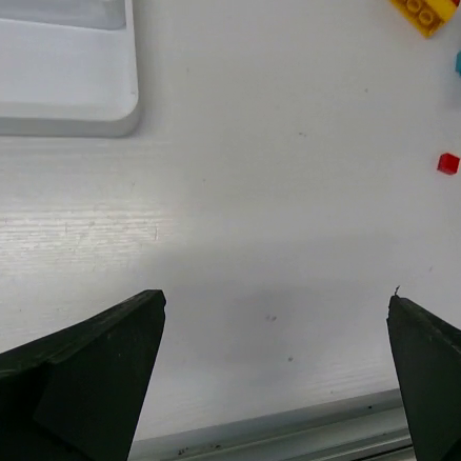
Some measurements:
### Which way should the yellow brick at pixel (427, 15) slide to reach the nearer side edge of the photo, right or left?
right

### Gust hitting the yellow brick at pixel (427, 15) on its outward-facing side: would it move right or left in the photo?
left

